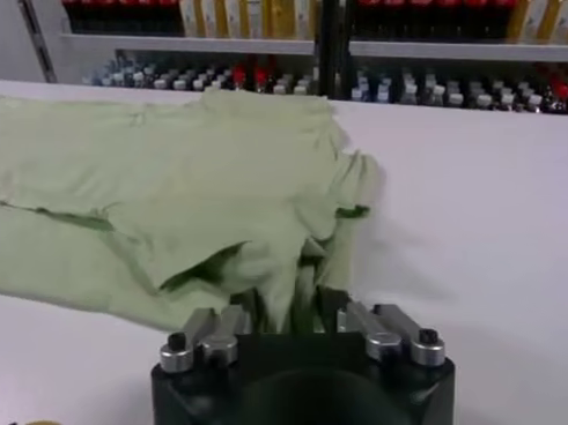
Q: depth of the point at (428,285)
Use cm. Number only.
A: 26.5
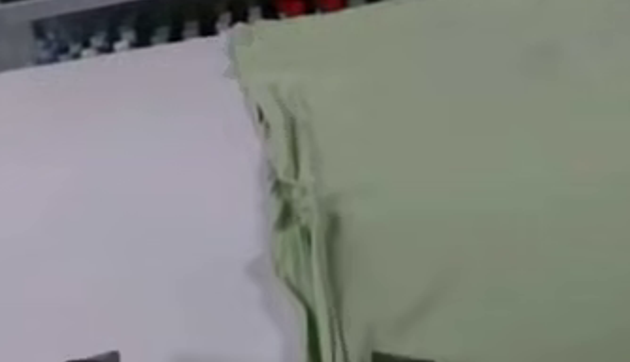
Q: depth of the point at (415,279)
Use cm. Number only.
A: 29.3
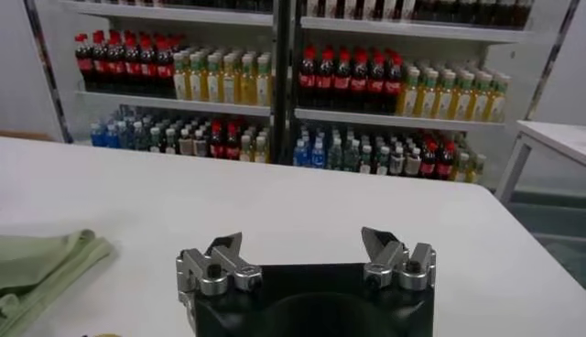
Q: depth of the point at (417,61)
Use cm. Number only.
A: 144.5
